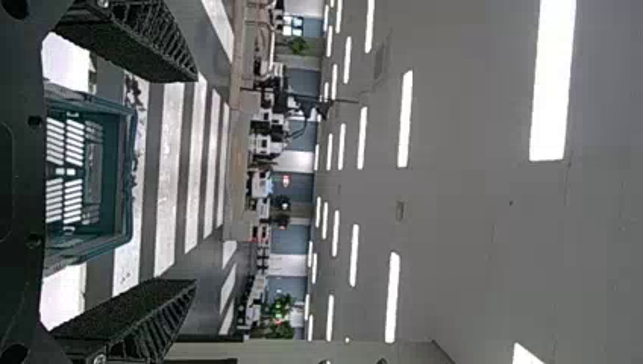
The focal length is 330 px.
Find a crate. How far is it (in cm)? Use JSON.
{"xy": [93, 123], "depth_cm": 48.0}
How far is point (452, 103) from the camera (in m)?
3.19
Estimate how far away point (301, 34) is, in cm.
1383.6
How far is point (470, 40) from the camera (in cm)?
292.0
